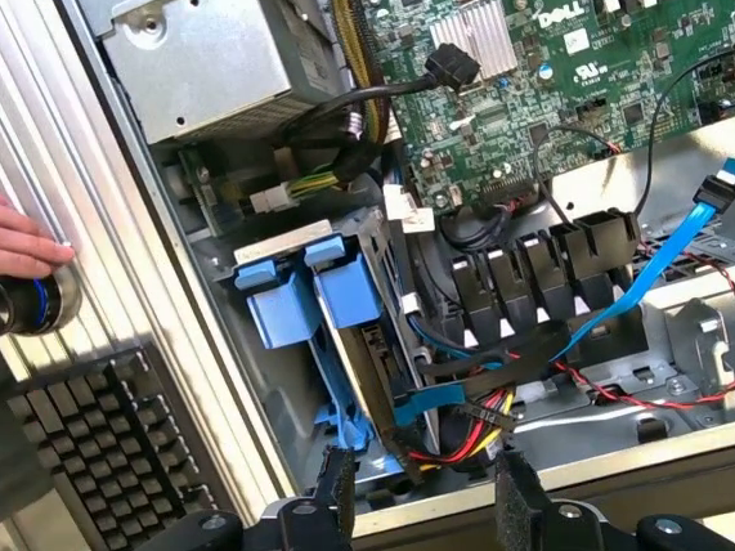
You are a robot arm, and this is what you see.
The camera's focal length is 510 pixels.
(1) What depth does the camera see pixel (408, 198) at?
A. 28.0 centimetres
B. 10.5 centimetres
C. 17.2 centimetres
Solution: A.
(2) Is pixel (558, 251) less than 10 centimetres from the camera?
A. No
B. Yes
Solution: A.
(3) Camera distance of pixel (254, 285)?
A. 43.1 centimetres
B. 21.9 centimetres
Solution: B.
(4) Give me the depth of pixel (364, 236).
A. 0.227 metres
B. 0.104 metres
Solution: A.
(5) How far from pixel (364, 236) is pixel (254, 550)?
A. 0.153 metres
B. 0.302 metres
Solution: A.
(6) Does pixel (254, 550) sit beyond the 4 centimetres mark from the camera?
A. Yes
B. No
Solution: A.
